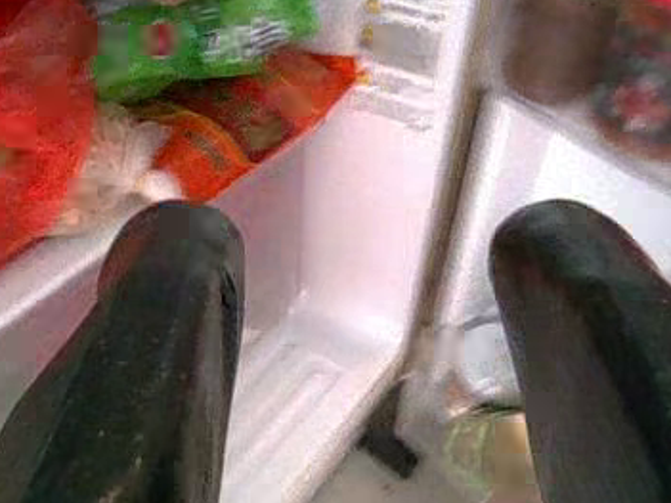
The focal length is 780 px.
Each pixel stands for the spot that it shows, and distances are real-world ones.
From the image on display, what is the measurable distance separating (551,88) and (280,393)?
0.40 metres

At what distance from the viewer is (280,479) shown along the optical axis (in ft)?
2.25

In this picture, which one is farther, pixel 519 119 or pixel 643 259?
pixel 519 119

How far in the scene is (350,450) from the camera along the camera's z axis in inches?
30.18

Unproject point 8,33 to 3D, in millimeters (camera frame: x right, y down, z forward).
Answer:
(-188, -125, 436)

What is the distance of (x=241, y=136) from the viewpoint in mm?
543

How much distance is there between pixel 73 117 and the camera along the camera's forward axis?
452mm

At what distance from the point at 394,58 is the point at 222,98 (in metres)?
0.14

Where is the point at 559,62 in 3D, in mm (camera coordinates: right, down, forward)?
(133, -112, 458)

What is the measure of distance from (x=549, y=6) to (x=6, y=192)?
33.0 centimetres

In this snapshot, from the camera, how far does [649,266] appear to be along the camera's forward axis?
0.272ft

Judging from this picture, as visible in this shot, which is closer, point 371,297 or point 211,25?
point 211,25

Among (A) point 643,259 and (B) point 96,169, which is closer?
(A) point 643,259

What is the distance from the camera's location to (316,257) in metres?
0.77

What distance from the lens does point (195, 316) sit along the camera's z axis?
0.237 ft

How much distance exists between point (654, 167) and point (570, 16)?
0.10m

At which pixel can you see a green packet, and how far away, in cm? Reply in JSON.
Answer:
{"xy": [207, 25], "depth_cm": 50.0}

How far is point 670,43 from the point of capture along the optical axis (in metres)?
0.40
